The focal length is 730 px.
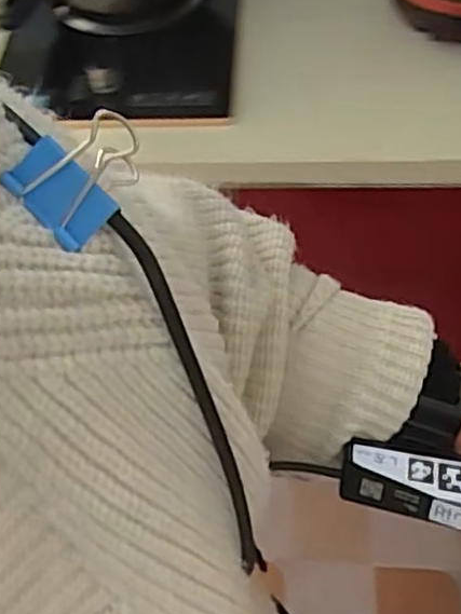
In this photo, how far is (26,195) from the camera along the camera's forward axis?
0.212 meters

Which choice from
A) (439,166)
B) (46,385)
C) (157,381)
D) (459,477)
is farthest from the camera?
(439,166)

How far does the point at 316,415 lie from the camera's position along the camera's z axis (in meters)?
0.392

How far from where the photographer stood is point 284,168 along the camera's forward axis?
846mm

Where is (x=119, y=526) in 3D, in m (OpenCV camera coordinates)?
(-0.032, 0.063, 0.215)

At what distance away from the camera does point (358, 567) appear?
128.6 cm

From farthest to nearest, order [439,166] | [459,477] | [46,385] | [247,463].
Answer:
[439,166]
[459,477]
[247,463]
[46,385]

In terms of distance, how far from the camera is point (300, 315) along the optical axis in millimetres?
397

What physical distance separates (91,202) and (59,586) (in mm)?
112

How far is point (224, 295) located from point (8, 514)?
0.165 m

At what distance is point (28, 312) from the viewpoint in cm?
20.1

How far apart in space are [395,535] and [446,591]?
11.9 centimetres

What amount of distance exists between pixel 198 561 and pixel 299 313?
0.624ft

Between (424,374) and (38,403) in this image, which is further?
(424,374)

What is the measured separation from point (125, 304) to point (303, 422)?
0.683 ft

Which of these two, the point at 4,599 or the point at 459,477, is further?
the point at 459,477

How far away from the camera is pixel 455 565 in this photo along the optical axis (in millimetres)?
1297

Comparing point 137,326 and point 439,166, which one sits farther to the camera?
point 439,166

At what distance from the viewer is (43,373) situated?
203 millimetres

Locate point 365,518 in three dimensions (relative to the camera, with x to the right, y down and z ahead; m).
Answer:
(0.239, 0.373, 1.320)

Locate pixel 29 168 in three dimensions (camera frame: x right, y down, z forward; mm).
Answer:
(-60, -41, 212)

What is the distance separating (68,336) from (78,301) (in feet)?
0.033

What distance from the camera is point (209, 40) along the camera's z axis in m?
1.103
